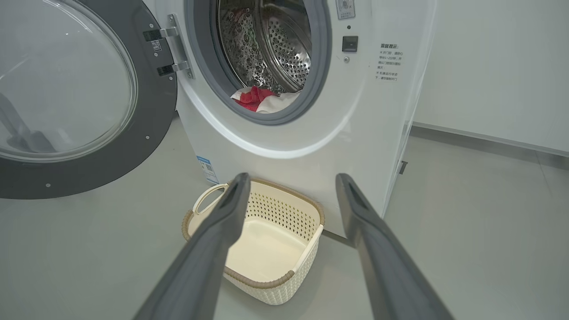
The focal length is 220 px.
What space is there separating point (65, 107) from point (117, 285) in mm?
411

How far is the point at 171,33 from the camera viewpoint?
45.2cm

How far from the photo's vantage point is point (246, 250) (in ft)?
1.828

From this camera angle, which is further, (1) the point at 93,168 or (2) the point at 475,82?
(2) the point at 475,82

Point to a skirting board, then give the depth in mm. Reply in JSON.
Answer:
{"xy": [480, 137], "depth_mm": 777}

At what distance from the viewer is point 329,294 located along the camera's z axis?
46.9cm

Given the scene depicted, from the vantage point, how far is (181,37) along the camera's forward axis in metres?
0.463

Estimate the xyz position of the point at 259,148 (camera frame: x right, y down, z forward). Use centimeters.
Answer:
(-6.1, -7.0, 52.8)

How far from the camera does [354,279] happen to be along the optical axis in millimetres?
491

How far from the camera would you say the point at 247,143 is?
21.21 inches

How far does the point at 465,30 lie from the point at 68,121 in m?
1.042

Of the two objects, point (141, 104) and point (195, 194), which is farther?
point (195, 194)

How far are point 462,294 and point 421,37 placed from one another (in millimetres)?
496

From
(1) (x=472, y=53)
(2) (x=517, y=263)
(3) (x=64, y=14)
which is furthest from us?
(1) (x=472, y=53)

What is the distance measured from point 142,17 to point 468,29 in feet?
2.860

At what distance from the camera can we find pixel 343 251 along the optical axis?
55.0 cm

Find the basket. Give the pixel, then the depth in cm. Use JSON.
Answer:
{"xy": [262, 272], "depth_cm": 50.2}

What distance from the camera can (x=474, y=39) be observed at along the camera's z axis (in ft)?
2.091

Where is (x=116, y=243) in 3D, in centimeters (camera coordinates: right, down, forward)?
(-49.3, 19.3, 62.6)
